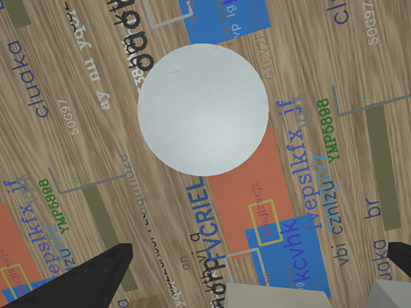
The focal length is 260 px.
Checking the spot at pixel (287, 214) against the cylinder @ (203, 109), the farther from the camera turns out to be the spot at pixel (287, 214).
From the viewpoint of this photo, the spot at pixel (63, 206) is 166 millimeters away.
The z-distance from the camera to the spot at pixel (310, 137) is 151 millimeters.
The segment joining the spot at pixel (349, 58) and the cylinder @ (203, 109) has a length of 102 millimeters.
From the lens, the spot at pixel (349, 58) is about 141 millimeters away.
